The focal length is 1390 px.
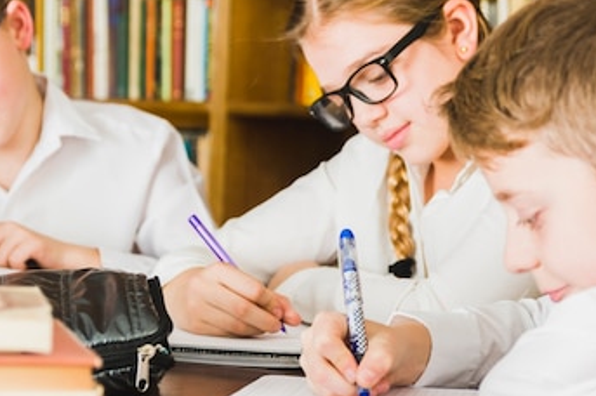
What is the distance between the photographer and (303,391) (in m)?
1.24

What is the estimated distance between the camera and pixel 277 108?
3.23 meters

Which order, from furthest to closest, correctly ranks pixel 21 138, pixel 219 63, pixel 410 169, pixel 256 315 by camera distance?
pixel 219 63, pixel 21 138, pixel 410 169, pixel 256 315

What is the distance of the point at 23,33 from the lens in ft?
7.61

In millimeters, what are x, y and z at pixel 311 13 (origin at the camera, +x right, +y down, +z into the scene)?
(19, -250, 1871)

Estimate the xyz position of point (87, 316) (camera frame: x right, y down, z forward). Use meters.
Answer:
(-0.19, 0.11, 1.24)

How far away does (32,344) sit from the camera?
817mm

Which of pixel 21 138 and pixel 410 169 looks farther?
pixel 21 138

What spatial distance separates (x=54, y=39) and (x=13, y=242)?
168 centimetres

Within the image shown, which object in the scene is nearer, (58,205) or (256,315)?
(256,315)

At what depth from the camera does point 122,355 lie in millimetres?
1218

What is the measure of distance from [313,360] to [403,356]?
117mm

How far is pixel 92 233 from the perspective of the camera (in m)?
2.39

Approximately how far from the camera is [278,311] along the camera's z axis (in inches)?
61.2

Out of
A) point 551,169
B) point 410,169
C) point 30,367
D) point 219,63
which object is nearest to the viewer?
point 30,367

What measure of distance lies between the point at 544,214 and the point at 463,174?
70cm

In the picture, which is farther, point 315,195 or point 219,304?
point 315,195

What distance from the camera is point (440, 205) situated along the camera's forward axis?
188cm

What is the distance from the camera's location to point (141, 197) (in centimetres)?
240

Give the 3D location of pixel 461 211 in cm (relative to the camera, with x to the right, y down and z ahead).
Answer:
(22, 2, 186)

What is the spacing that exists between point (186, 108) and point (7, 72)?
1.18 m

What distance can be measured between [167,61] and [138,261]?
1.40 metres

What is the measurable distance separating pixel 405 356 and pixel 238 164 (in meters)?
2.10
